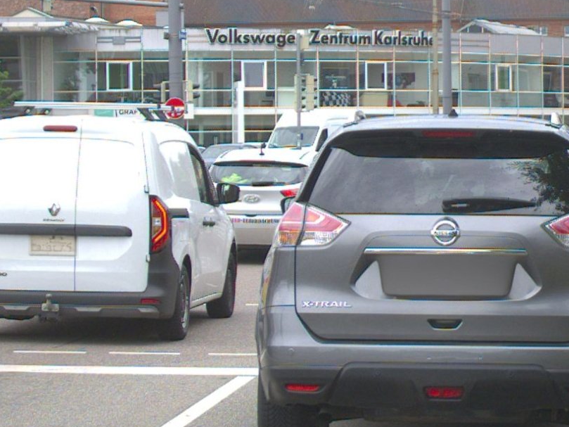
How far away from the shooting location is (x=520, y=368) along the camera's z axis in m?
10.3

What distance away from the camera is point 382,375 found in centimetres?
1039

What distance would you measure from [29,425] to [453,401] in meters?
3.64

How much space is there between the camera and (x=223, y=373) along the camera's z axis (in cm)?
1628

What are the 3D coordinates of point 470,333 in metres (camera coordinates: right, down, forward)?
(0.80, 0.52, 10.38)

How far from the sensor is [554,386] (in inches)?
407

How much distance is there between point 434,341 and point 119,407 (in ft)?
13.6

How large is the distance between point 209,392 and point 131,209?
127 inches

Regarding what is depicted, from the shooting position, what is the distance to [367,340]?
10.5 m

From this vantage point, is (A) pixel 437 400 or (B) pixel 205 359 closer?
(A) pixel 437 400

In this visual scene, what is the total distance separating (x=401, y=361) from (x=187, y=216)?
8063 millimetres

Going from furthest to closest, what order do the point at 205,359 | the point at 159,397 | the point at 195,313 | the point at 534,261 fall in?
1. the point at 195,313
2. the point at 205,359
3. the point at 159,397
4. the point at 534,261

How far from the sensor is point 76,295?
18068 millimetres

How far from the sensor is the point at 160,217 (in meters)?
18.2

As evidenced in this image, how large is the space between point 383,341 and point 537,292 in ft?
2.28

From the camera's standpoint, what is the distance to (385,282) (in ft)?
34.3

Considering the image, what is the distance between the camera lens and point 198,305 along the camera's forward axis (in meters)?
18.9

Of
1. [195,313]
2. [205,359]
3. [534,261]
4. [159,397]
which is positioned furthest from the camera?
[195,313]

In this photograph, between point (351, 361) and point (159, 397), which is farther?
point (159, 397)

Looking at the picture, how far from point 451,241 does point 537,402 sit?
2.56ft

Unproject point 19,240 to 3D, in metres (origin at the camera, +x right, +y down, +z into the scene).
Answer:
(-1.99, 0.21, 18.23)

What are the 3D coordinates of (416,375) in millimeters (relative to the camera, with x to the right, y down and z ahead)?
(564, 690, 10345)

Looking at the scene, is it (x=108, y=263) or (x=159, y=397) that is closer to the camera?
(x=159, y=397)
